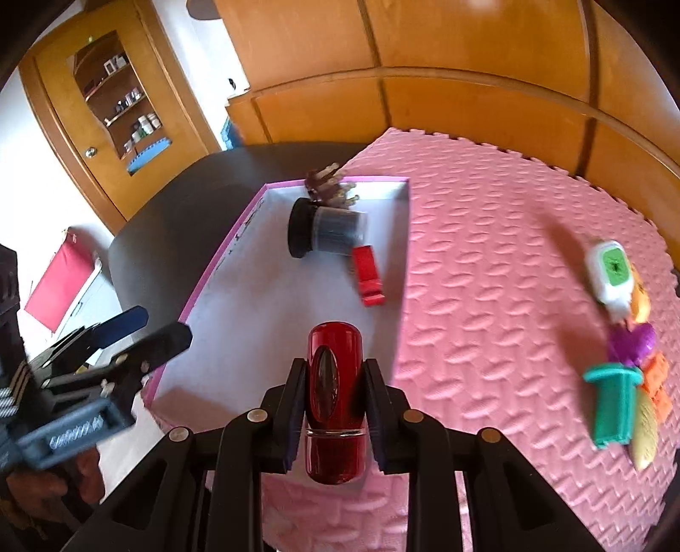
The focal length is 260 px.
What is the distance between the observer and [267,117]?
23.04 inches

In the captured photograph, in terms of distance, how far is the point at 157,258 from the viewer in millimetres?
432

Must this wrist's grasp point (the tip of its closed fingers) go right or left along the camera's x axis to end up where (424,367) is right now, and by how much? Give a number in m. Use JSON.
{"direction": "right", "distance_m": 0.064}

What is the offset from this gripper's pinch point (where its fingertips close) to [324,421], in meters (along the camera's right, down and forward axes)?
(-0.005, 0.014, -0.031)

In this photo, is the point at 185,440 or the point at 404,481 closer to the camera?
the point at 185,440

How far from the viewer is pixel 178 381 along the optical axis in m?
0.207

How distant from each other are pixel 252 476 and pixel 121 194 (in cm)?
198.9

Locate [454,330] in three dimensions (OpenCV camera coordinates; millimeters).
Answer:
(94, 27, 189)

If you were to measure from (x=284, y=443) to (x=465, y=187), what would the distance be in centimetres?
33.4

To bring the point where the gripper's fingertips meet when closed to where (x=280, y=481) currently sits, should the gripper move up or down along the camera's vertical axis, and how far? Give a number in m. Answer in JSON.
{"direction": "down", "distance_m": 0.094}

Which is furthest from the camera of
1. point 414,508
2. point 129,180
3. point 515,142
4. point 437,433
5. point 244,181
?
point 129,180

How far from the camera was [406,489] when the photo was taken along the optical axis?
131 mm

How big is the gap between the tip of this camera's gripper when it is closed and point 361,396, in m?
0.027

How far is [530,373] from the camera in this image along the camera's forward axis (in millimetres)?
152

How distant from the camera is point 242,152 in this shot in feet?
2.200

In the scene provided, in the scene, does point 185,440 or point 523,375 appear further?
point 523,375

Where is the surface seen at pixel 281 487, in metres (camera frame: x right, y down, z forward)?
(-0.037, 0.134, 0.145)

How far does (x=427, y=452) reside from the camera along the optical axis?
0.199 ft

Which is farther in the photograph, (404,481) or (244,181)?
(244,181)

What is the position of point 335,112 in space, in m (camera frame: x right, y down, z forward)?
(0.001, -0.407, 0.475)

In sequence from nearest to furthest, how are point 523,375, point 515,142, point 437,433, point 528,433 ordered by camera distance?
point 437,433, point 528,433, point 523,375, point 515,142

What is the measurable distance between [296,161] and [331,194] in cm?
33.3

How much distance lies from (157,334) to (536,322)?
0.902ft

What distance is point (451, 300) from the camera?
203 millimetres

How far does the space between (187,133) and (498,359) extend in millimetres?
2124

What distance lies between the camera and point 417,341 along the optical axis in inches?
7.50

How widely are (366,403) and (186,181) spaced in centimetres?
86.7
